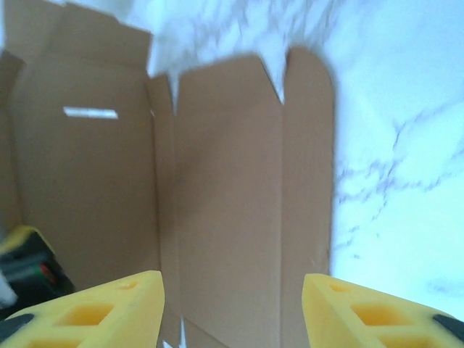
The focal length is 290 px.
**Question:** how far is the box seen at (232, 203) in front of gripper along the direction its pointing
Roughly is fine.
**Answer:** Approximately 0.19 m.

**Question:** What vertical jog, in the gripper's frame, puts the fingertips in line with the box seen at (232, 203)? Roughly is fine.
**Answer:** Down: 0.08 m.

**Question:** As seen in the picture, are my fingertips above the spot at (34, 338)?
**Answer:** Yes.

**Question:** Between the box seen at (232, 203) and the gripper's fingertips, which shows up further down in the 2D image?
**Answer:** The gripper's fingertips.

